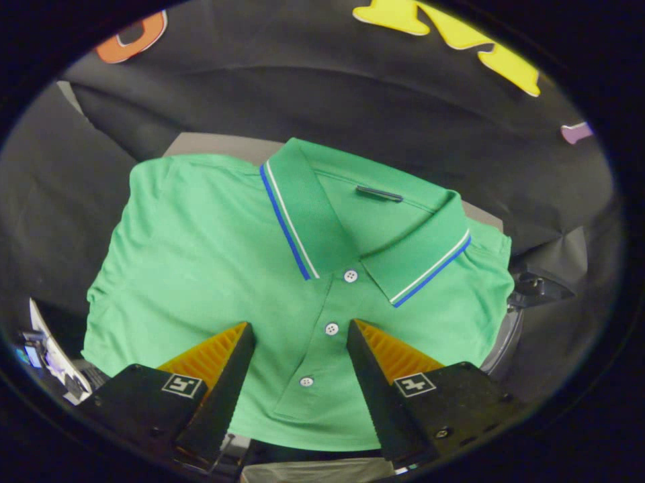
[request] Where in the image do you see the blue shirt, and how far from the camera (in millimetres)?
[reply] no blue shirt in view
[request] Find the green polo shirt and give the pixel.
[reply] (204,255)
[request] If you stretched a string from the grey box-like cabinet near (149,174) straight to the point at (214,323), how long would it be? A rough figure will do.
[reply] can't see any grey box-like cabinet
